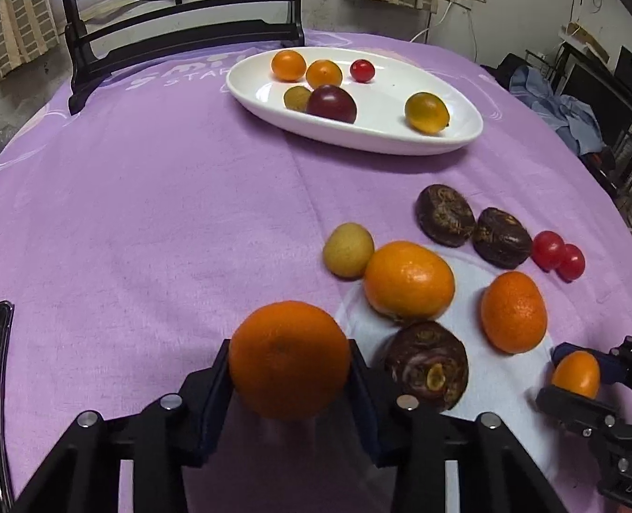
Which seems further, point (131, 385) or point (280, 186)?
point (280, 186)

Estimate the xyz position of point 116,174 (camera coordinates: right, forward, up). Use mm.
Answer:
(-153, 179, 68)

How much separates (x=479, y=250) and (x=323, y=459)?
152 mm

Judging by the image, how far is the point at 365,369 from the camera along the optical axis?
0.095m

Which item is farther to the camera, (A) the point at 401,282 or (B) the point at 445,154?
(B) the point at 445,154

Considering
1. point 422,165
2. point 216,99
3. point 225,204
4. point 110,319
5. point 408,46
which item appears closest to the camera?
point 110,319

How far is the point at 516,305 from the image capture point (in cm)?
11.5

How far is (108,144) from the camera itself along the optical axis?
0.664ft

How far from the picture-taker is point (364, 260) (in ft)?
0.453

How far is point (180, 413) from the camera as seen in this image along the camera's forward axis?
66 millimetres

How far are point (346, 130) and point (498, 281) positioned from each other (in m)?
0.127

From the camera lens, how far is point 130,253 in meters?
0.142

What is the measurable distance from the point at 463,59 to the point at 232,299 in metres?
0.710

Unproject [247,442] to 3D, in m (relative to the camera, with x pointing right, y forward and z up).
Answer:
(-0.027, 0.098, -0.076)

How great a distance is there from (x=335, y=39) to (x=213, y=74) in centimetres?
28.2

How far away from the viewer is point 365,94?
283mm

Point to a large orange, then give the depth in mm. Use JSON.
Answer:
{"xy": [289, 360], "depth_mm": 89}

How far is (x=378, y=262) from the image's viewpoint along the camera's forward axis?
0.393 feet
